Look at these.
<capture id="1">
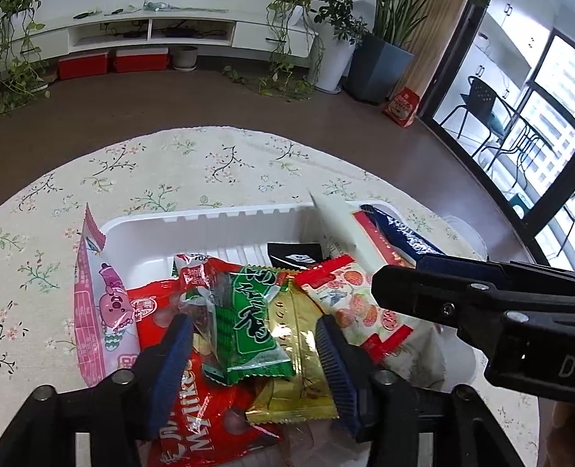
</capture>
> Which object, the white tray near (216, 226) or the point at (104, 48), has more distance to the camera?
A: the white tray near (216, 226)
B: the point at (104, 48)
B
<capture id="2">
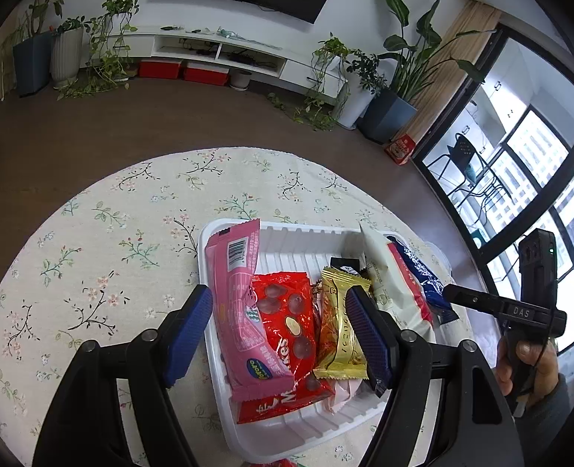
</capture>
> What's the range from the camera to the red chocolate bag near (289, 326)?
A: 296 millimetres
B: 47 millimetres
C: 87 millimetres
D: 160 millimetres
D
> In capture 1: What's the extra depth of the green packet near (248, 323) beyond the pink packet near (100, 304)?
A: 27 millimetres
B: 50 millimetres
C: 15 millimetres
A
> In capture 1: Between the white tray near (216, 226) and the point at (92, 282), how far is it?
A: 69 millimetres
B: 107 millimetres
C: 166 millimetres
B
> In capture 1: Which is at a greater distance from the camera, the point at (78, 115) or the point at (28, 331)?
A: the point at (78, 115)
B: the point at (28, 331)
A
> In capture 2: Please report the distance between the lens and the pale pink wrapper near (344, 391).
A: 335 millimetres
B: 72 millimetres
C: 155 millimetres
C
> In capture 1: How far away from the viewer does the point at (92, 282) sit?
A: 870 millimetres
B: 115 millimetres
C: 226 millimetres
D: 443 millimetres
B
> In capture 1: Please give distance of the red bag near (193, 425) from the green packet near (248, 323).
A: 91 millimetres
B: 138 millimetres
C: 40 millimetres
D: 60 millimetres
D
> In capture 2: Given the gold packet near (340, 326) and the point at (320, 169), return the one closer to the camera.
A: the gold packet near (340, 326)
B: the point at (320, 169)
A
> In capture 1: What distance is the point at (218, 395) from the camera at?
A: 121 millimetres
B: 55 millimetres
A
